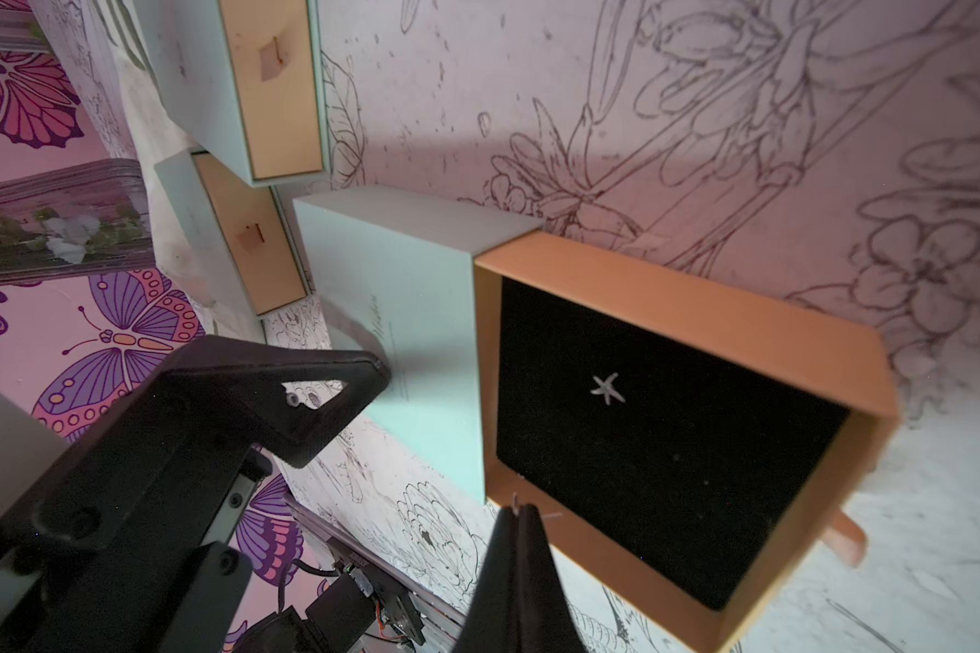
1. In the wrist view, how should the gripper be shifted to sit in line with the box located at (x=231, y=49), in cm?
10.2cm to the left / 10.9cm up
2. Can you tell how far the box located at (x=231, y=49) is from the camera, in cm?
13.0cm
